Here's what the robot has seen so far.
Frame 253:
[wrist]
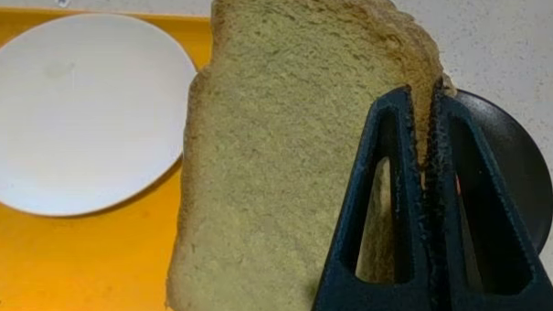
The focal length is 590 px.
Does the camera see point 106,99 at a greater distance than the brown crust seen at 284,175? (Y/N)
Y.

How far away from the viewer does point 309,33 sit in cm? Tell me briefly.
Roughly 14.0 cm.

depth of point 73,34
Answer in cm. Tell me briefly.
Close to 57.6 cm.

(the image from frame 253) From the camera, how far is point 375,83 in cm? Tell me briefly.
Looks like 13.0 cm.

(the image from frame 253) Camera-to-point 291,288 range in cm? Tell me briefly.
Looks like 15.8 cm.

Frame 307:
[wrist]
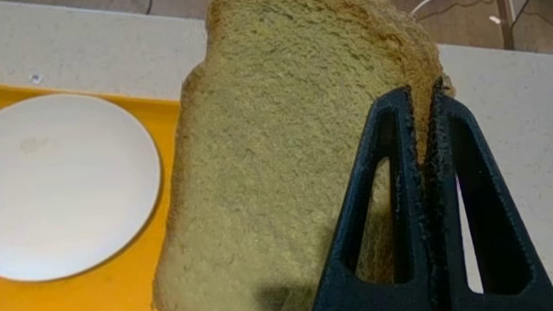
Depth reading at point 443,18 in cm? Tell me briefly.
The camera is 190.1 cm from point 443,18.

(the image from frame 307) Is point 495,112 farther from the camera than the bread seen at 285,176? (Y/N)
Y.

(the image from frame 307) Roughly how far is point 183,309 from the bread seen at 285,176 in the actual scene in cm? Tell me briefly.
Straight line: 6.8 cm.

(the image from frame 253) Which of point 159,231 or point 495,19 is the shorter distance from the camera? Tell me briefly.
Should be point 159,231.

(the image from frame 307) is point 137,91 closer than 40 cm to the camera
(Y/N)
N.

